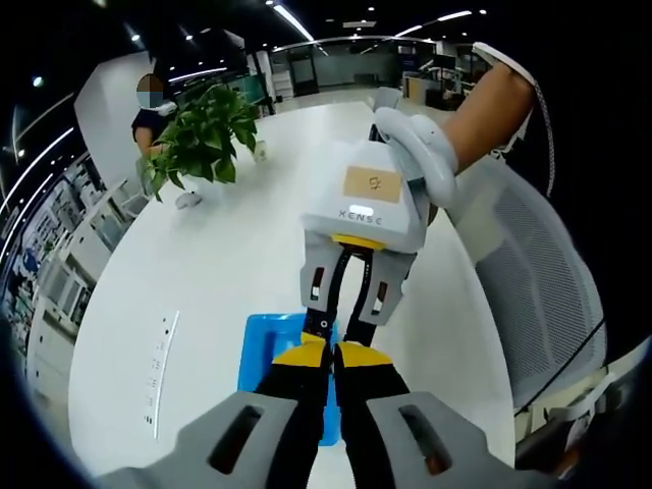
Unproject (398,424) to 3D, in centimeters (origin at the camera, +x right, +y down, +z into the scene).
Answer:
(1.9, 4.9, 4.1)

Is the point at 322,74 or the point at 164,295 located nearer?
the point at 164,295

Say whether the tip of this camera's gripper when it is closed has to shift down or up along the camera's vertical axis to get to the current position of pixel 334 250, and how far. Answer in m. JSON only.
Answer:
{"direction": "up", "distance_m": 0.055}

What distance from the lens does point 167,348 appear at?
0.285 m

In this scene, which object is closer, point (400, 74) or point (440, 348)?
point (440, 348)

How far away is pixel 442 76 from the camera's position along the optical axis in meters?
3.364

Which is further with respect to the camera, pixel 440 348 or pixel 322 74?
pixel 322 74

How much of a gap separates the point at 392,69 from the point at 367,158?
6600 mm

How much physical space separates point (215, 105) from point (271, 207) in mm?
350

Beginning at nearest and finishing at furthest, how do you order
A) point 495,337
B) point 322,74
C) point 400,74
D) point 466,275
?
point 495,337 < point 466,275 < point 400,74 < point 322,74

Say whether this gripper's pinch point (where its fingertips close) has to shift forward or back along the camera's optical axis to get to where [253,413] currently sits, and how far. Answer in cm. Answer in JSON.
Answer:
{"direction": "back", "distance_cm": 6.8}

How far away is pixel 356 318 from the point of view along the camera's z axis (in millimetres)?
158

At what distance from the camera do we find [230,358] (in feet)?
0.906

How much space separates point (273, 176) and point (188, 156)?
0.926 ft

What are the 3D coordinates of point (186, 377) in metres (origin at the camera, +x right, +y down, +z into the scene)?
(-0.242, 0.223, 0.250)

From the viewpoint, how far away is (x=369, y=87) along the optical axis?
486.8cm

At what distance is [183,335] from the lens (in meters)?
0.306

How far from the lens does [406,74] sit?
3872 millimetres

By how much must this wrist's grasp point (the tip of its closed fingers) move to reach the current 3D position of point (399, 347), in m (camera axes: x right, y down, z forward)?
(0.092, 0.083, 0.146)

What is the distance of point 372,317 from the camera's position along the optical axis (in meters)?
0.155

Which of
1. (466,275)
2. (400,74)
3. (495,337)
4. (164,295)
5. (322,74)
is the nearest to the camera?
(495,337)

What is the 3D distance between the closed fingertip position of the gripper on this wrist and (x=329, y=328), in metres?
0.047

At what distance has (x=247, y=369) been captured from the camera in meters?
0.226

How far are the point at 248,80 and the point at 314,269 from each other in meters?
1.791

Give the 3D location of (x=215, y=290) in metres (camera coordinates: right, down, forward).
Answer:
(-0.224, 0.089, 0.371)

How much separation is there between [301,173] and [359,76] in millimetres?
6153

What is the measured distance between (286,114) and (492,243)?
1.550m
